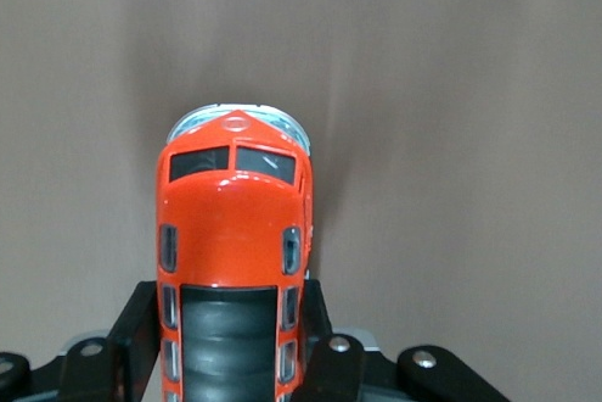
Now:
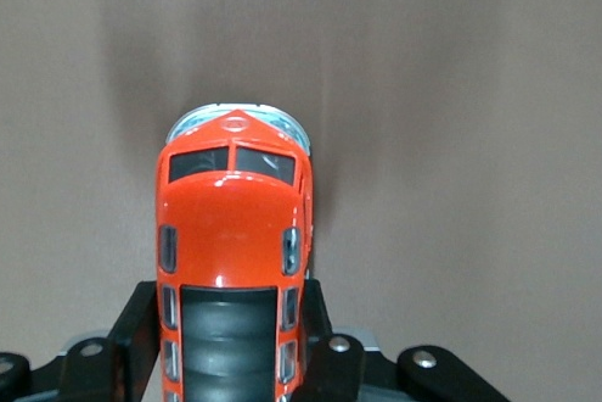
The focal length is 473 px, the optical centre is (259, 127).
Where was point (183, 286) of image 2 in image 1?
moved
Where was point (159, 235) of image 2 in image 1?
moved
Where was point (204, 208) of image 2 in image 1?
moved
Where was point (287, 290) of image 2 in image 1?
moved
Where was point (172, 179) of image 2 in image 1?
moved
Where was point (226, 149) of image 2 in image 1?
moved
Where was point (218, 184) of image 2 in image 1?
moved
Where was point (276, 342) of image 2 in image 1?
moved
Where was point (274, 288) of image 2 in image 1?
moved
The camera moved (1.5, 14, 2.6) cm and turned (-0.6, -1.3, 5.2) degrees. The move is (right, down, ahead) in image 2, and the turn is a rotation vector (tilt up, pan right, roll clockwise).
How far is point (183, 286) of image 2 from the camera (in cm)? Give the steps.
In image 1: it moved, so can't triangulate
Depth: about 13.5 cm
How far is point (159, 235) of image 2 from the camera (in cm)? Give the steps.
In image 1: it moved, so can't triangulate
Depth: about 13.8 cm
